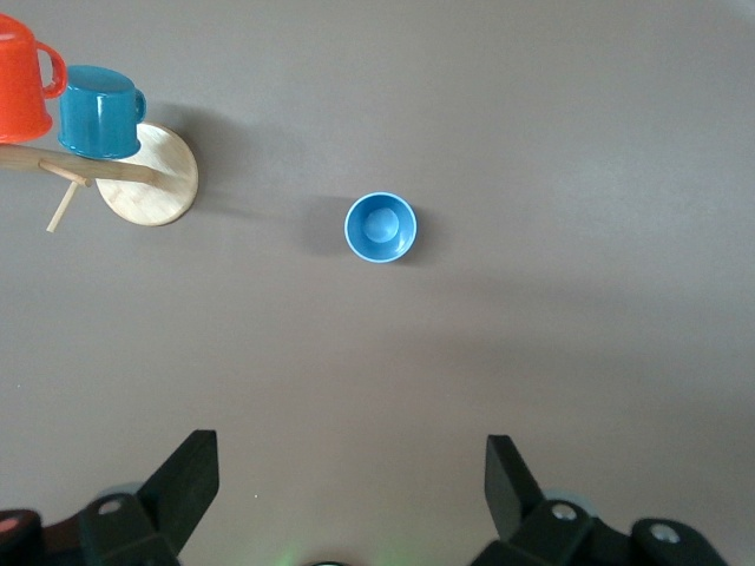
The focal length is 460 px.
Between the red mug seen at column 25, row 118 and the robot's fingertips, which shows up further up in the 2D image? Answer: In the 2D image, the red mug seen at column 25, row 118 appears further up.
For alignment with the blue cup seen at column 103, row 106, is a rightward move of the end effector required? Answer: no
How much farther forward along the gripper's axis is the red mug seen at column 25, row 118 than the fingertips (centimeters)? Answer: It's 18.8 centimeters.
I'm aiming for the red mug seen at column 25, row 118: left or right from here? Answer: My answer: left.
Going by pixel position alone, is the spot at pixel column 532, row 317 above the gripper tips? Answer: Yes.
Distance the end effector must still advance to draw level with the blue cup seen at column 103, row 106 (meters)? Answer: 0.291 meters along the approach axis.
